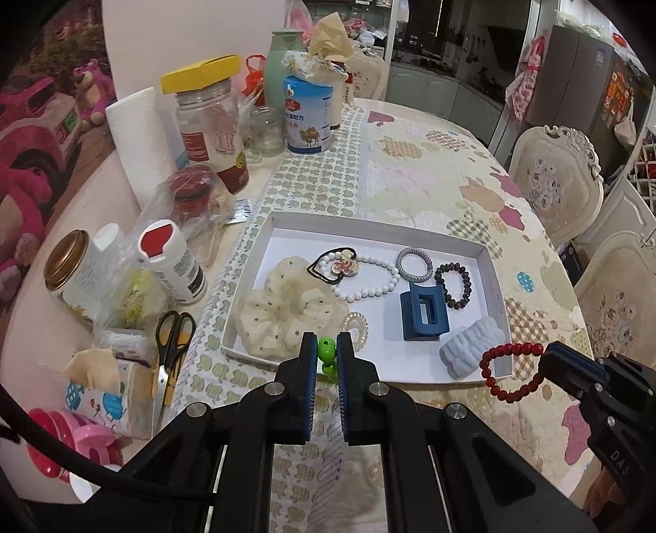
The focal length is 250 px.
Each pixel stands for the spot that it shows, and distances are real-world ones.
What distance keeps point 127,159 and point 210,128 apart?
138 millimetres

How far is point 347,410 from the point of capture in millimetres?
73

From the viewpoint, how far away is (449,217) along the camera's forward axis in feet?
1.363

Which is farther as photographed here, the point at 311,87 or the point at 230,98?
the point at 311,87

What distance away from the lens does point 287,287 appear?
284 mm

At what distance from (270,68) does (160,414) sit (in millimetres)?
719

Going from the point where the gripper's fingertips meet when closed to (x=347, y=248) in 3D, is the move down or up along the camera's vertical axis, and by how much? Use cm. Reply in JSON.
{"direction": "up", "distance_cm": 7.2}

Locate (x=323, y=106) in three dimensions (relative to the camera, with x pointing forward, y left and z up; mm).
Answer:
(429, 8, 341)

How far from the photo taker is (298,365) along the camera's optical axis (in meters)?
0.095

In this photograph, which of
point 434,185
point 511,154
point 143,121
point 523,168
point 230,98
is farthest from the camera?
point 511,154

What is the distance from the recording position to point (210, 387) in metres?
0.235

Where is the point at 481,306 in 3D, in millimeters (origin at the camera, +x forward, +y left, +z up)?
(310, -219, -45)

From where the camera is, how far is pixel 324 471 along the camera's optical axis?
19.8cm

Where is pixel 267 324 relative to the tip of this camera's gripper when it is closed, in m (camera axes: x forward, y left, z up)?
(0.119, 0.061, -0.016)

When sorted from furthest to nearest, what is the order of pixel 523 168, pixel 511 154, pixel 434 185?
pixel 511 154 > pixel 523 168 > pixel 434 185

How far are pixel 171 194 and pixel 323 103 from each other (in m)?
0.338

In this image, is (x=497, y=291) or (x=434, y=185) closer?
(x=497, y=291)

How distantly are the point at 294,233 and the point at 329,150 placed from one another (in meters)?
0.277

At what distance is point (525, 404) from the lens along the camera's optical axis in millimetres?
227

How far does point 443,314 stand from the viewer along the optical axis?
0.272 meters

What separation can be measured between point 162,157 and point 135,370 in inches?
11.86

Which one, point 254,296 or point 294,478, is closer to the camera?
point 294,478

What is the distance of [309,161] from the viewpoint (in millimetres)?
490

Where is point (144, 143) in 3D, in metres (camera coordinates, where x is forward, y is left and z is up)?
(0.252, 0.263, 0.189)

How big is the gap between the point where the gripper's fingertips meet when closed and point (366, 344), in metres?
0.160

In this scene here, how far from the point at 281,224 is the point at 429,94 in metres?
3.358

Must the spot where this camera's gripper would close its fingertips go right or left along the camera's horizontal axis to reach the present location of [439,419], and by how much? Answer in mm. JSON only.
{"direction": "right", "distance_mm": 36}
